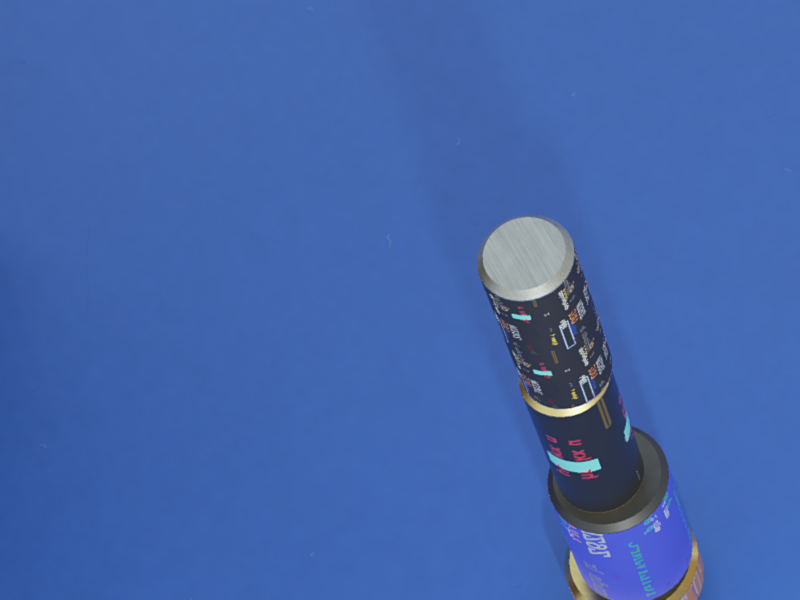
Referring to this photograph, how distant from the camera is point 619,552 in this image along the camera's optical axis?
79.09 inches

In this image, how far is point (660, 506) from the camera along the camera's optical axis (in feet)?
6.53

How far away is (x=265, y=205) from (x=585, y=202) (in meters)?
0.23

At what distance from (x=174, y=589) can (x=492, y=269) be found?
0.51 m

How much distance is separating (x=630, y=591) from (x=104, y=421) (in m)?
0.41

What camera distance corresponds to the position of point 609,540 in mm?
1994

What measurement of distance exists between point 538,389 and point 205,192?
54.6 cm

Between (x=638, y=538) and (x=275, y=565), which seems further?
(x=275, y=565)

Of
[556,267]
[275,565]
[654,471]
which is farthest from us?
[275,565]

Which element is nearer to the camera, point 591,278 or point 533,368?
point 533,368

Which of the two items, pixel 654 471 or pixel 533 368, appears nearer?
pixel 533 368

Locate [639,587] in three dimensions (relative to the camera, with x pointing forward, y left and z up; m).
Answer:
(2.053, -0.148, -0.177)

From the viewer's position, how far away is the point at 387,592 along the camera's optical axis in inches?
84.93

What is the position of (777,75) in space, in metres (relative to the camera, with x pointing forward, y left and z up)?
(2.287, -0.259, 0.154)

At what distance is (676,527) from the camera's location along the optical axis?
203.0cm

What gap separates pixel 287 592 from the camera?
217.3 cm

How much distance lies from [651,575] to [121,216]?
517mm

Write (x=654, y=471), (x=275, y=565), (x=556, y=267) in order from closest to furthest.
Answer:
(x=556, y=267) < (x=654, y=471) < (x=275, y=565)

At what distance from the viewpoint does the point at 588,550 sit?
2.02 meters

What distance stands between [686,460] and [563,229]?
0.42m

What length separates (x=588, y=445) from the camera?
1.91 meters

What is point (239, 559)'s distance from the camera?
2.19 metres

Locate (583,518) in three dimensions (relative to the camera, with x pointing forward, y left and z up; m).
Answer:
(1.990, -0.110, -0.131)
